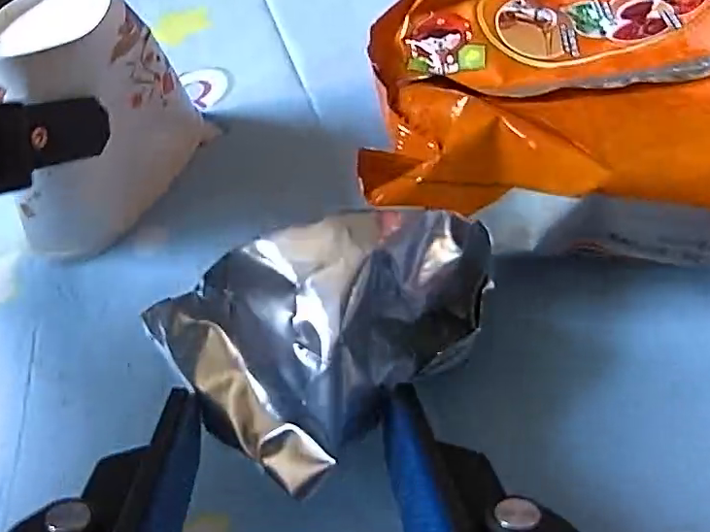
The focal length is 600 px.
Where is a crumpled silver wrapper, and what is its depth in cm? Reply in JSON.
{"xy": [332, 325], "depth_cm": 10.7}
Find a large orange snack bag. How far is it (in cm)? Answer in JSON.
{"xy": [624, 112], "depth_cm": 13.8}
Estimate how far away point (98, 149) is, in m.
0.172
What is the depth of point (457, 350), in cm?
12.8
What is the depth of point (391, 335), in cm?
11.3
